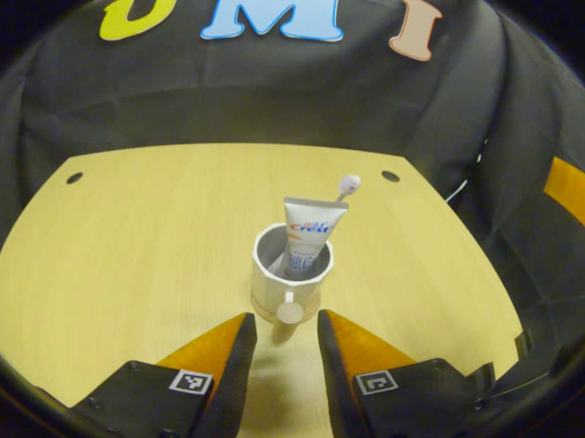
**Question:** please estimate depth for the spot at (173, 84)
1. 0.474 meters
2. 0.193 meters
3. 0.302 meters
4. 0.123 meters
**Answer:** 1

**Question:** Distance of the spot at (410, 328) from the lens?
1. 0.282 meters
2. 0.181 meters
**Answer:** 1

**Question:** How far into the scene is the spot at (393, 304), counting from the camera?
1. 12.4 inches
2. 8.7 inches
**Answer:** 1

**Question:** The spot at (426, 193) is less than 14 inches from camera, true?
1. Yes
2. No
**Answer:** 2

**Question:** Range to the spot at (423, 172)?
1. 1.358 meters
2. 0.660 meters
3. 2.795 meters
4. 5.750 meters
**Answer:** 2

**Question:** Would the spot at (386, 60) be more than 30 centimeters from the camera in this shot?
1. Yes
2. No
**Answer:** 1

